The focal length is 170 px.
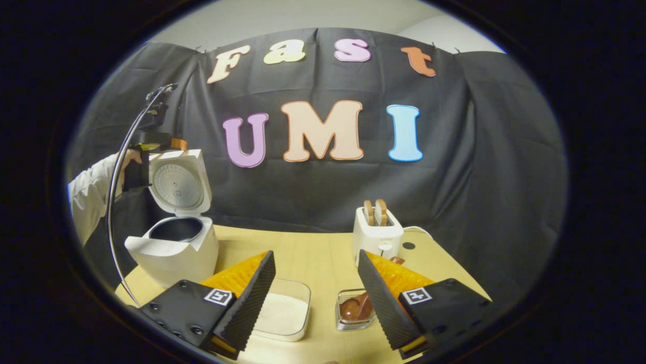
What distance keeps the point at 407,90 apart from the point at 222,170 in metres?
1.11

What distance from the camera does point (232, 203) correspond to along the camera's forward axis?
824mm

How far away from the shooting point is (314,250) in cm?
57.4

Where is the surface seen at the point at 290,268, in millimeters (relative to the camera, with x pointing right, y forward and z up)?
(-104, 461, -313)

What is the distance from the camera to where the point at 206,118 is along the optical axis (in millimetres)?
689

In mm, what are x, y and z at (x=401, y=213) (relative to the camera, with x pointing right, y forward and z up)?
(396, 766, -179)

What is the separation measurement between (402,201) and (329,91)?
2.332 ft

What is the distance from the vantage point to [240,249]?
1.752ft

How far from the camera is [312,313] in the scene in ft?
0.93

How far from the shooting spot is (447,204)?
705mm

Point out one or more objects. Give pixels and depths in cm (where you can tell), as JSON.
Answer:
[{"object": "clear box", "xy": [285, 313]}, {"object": "toaster", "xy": [378, 233], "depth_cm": 42.2}, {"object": "wooden spoon", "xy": [352, 306]}, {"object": "table", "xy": [319, 255], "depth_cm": 54.2}, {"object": "rice cooker", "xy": [175, 240]}]

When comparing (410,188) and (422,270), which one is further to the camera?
(410,188)

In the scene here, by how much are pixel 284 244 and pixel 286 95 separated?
2.542 ft

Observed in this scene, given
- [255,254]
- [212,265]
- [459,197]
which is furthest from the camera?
[459,197]

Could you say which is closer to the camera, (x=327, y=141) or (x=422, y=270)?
(x=422, y=270)

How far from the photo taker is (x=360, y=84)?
70.1cm

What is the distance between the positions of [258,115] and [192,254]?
2.409 feet

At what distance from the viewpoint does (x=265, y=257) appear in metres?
0.12
